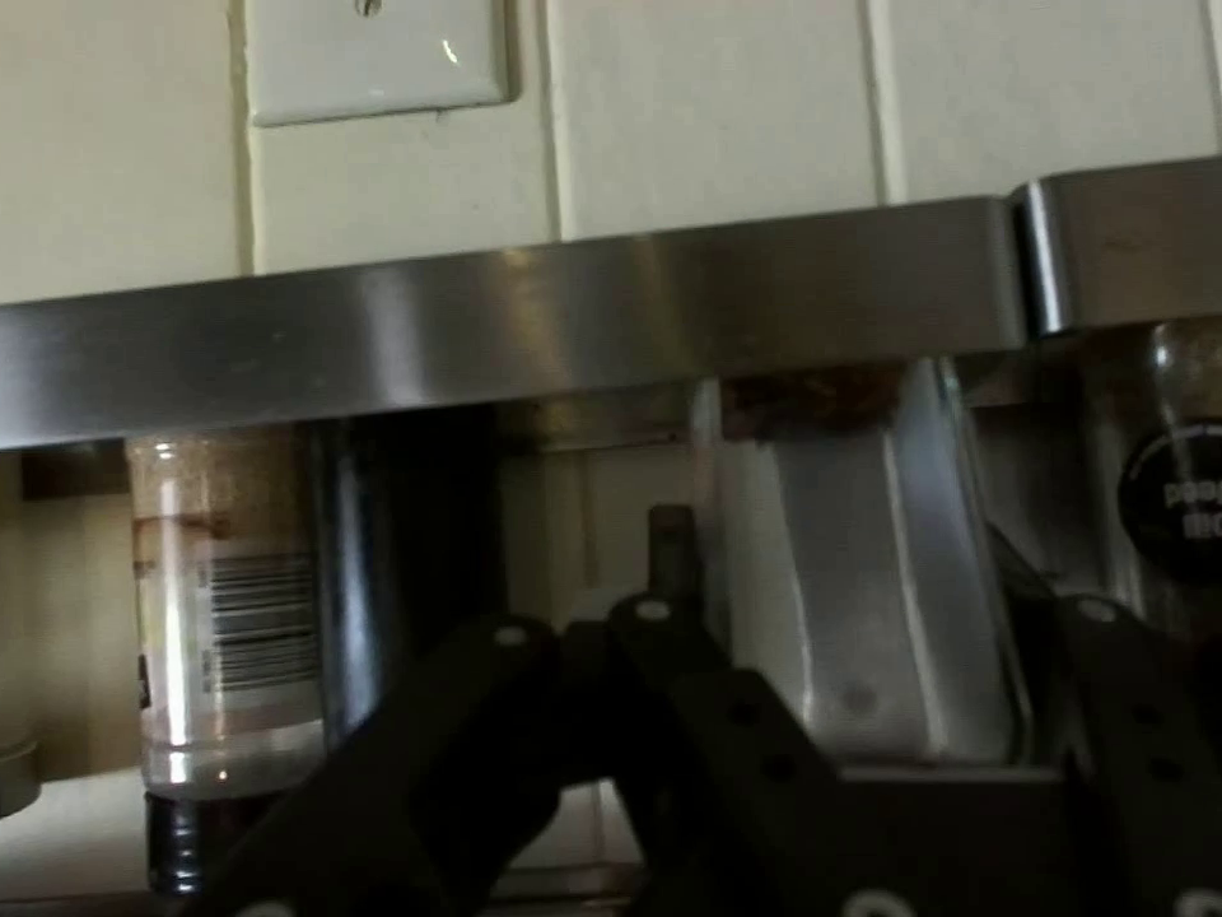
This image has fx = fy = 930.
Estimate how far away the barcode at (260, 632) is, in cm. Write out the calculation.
True size ≈ 2.8 cm
Opposite edges: (260, 555), (260, 687)
Size in pixels = 687 - 555 = 132 px
Distance = focal length · true size / size in pixels = 930 · 2.8 / 132 = 19.7 cm
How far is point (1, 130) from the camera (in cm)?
25.1
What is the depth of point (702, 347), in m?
0.15
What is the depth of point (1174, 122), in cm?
23.2
